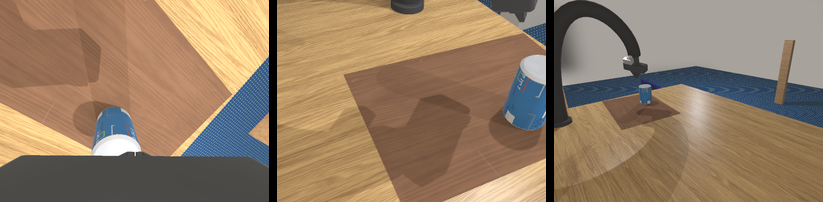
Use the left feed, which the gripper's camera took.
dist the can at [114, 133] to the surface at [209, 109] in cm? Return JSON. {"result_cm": 25.8}
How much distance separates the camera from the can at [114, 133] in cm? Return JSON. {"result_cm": 18.6}
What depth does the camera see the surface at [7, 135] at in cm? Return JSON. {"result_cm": 26.3}
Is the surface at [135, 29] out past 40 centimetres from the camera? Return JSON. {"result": false}
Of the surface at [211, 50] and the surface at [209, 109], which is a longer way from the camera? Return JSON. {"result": "surface at [209, 109]"}
